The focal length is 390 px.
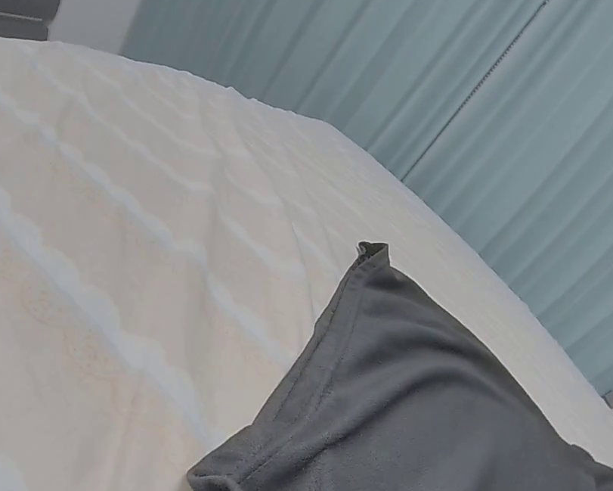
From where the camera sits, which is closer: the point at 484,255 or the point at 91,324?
the point at 91,324

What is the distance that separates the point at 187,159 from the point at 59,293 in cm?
22.0

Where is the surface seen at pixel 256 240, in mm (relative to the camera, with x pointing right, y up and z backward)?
(-37, 5, -301)

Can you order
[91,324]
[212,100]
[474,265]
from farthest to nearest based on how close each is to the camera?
[474,265], [212,100], [91,324]

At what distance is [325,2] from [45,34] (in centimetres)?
129.7

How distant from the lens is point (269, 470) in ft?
0.422

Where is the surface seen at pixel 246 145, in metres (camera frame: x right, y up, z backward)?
(-0.072, 0.128, -0.506)

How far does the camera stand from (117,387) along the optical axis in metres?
0.128

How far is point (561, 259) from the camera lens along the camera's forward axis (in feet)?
4.975

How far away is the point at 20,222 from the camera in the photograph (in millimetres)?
161

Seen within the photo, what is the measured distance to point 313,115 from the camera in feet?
5.798

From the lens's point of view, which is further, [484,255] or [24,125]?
[484,255]

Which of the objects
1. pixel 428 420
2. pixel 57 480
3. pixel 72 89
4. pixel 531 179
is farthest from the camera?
pixel 531 179

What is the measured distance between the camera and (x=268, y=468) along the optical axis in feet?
0.424

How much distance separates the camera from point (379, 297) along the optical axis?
35.3 cm

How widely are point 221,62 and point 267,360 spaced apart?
1.958m

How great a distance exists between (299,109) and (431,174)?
0.622 m

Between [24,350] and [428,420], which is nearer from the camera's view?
[24,350]

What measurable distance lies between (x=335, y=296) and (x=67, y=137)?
231mm

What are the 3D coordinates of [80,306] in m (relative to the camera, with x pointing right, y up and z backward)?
(-0.095, -0.022, -0.146)

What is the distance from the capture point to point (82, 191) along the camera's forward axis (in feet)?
0.688

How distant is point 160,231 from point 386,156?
1.561 m

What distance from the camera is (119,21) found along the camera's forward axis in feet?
6.127
